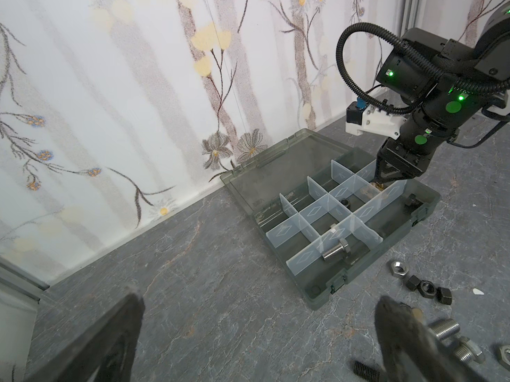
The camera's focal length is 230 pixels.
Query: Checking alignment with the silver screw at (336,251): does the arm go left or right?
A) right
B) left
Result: A)
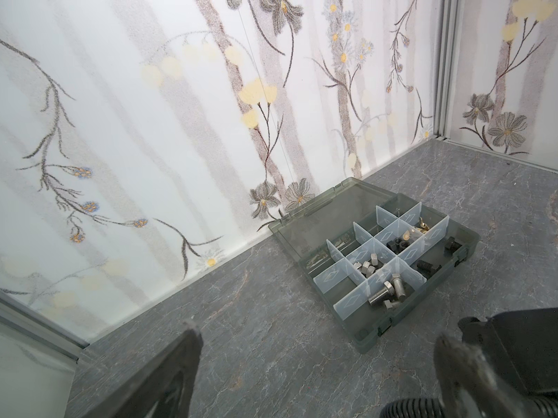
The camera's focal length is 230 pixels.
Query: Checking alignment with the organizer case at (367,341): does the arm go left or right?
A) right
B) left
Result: A)
